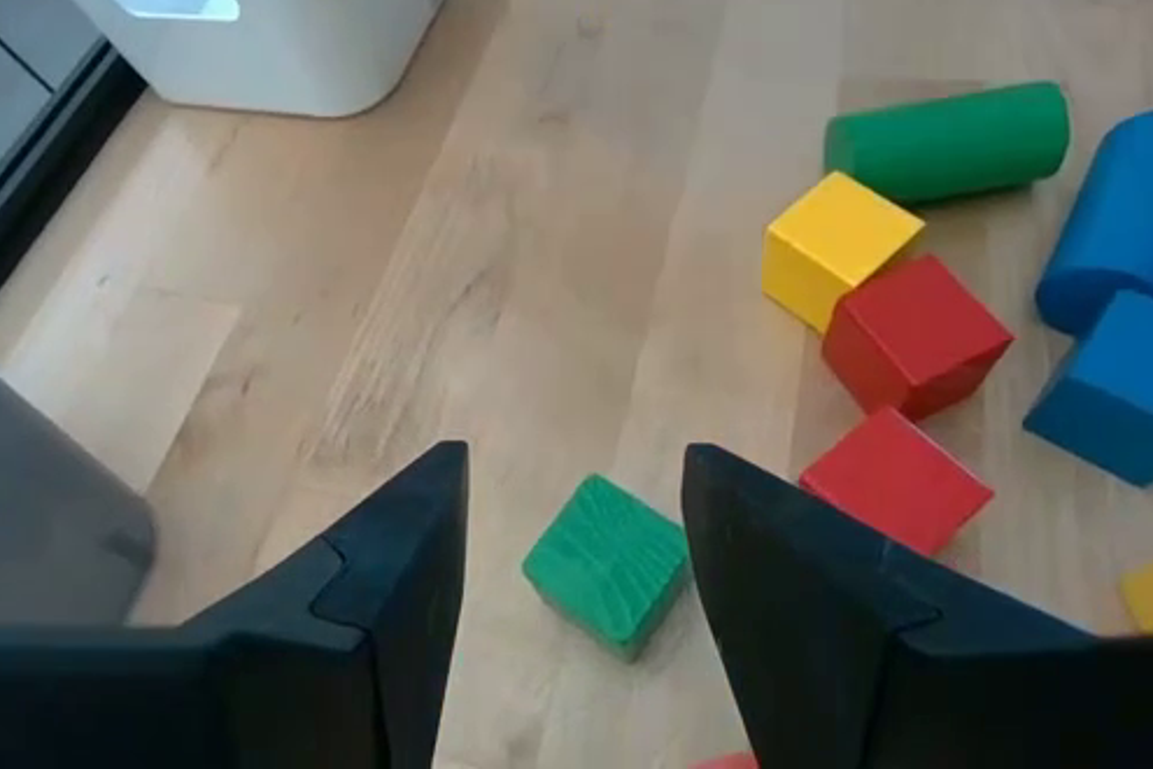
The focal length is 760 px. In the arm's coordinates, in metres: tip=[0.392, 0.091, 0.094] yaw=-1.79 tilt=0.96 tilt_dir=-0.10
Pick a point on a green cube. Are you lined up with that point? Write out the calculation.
Green cube: pixel (606, 560)
Spot straight below the gripper: (607, 618)
Error right in the image ≈ 0.000 m
Error up in the image ≈ 0.012 m
Image right, in the arm's axes = (cos(yaw), sin(yaw)) = (cos(-1.79), sin(-1.79)) = (-0.217, -0.976)
Image up, in the arm's axes = (-sin(yaw), cos(yaw)) = (0.976, -0.217)
Move = error right * image right + error up * image up = 0.000 * (-0.217, -0.976) + 0.012 * (0.976, -0.217) = (0.012, -0.003) m
Goal = tip + move = (0.392, 0.091) + (0.012, -0.003) = (0.404, 0.088) m
Length of the move = sqrt(0.012^2 + (-0.003)^2) = 0.012 m
Lined up (within 0.02 m)? 0.012 < 0.02, so yes
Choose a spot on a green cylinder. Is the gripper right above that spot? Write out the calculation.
Green cylinder: pixel (944, 140)
Spot straight below the gripper: (607, 618)
Error right in the image ≈ 0.108 m
Error up in the image ≈ 0.128 m
Image right, in the arm's axes = (cos(yaw), sin(yaw)) = (cos(-1.79), sin(-1.79)) = (-0.217, -0.976)
Image up, in the arm's axes = (-sin(yaw), cos(yaw)) = (0.976, -0.217)
Move = error right * image right + error up * image up = 0.108 * (-0.217, -0.976) + 0.128 * (0.976, -0.217) = (0.101, -0.133) m
Goal = tip + move = (0.392, 0.091) + (0.101, -0.133) = (0.493, -0.042) m
Length of the move = sqrt(0.101^2 + (-0.133)^2) = 0.167 m
Lined up (within 0.02 m)? 0.167 >= 0.02, so no
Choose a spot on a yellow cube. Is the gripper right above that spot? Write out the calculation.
Yellow cube: pixel (839, 245)
Spot straight below the gripper: (607, 618)
Error right in the image ≈ 0.070 m
Error up in the image ≈ 0.092 m
Image right, in the arm's axes = (cos(yaw), sin(yaw)) = (cos(-1.79), sin(-1.79)) = (-0.217, -0.976)
Image up, in the arm's axes = (-sin(yaw), cos(yaw)) = (0.976, -0.217)
Move = error right * image right + error up * image up = 0.070 * (-0.217, -0.976) + 0.092 * (0.976, -0.217) = (0.075, -0.088) m
Goal = tip + move = (0.392, 0.091) + (0.075, -0.088) = (0.467, 0.003) m
Length of the move = sqrt(0.075^2 + (-0.088)^2) = 0.116 m
Lined up (within 0.02 m)? 0.116 >= 0.02, so no
